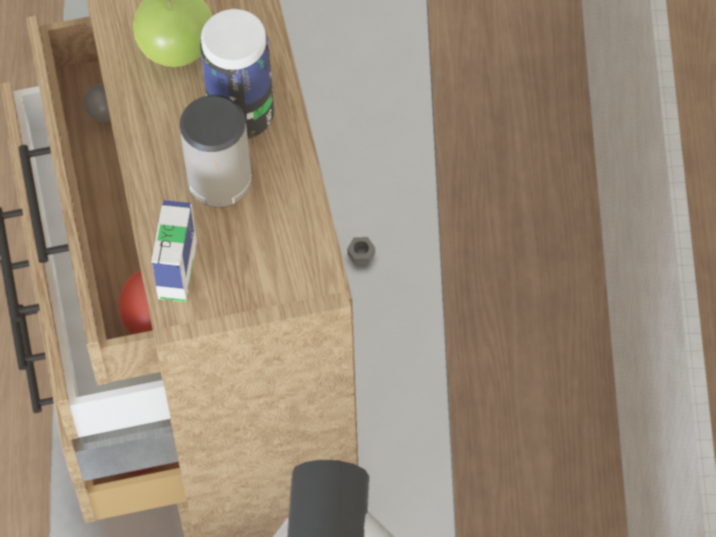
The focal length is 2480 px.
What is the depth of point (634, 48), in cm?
345.1
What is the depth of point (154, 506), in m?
2.929
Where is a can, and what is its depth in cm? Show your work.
Position in the image: (216, 150)
Edges: (184, 155), (247, 146)
Apparent size = √((247 − 184)² + (155 − 146)²) = 64 px
Real size ≈ 6.4 cm
Depth = focal length × real size / apparent size = 2480 × 6.4 / 64 = 248.0 cm
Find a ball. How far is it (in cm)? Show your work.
Position in the image: (97, 103)
Edges: (92, 86), (99, 121)
Apparent size = √((99 − 92)² + (121 − 86)²) = 36 px
Real size ≈ 3.8 cm
Depth = focal length × real size / apparent size = 2480 × 3.8 / 36 = 261.8 cm
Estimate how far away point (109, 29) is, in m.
2.673
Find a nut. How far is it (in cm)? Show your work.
Position in the image: (358, 257)
Edges: (347, 251), (375, 251)
Apparent size = 375 − 347 = 28 px
Real size ≈ 3.6 cm
Depth = focal length × real size / apparent size = 2480 × 3.6 / 28 = 318.9 cm
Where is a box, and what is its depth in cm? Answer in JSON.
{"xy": [174, 251], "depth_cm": 245.3}
